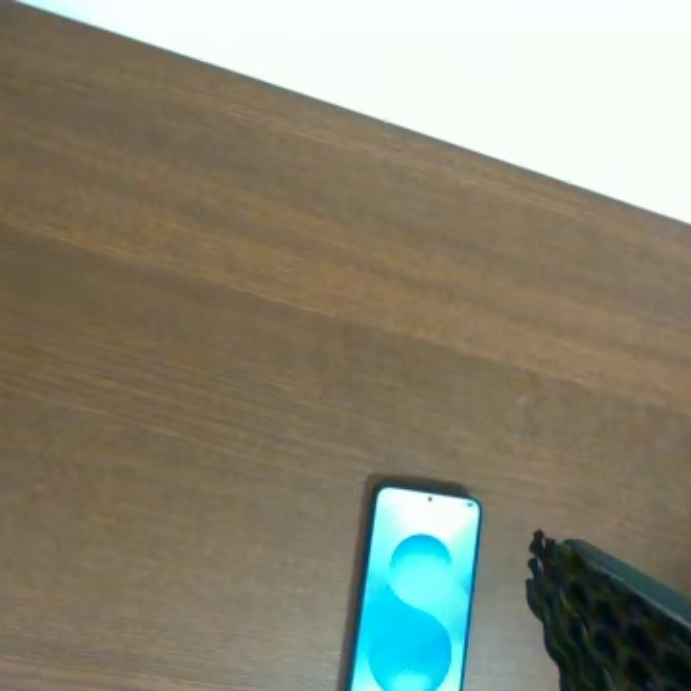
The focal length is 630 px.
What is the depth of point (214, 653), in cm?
38.3
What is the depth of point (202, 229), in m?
0.416
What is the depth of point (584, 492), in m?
0.445
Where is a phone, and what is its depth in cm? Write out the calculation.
Position in the image: (425, 521)
Edges: (359, 585), (471, 597)
Apparent size = √((471 - 359)² + (597 - 585)²) = 113 px
Physical size ≈ 7.7 cm
Depth = focal length · physical size / apparent size = 630 · 7.7 / 113 = 42.9 cm
